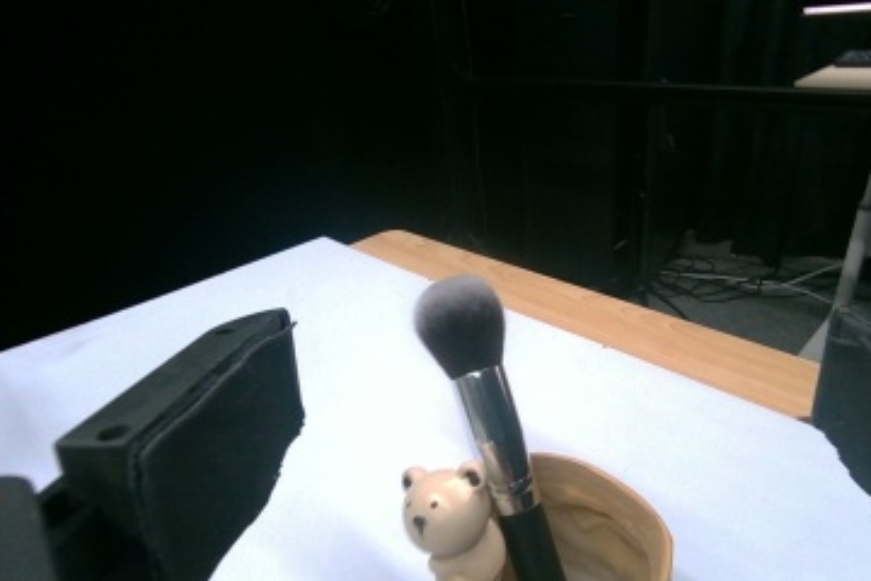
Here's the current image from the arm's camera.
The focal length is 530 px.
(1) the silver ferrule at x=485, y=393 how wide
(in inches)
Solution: 0.6 inches
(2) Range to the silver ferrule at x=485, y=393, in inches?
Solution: 7.1 inches
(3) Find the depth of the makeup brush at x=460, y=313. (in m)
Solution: 0.185 meters
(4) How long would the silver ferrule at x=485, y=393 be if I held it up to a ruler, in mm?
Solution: 49 millimeters
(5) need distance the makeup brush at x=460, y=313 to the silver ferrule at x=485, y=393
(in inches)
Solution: 1.1 inches
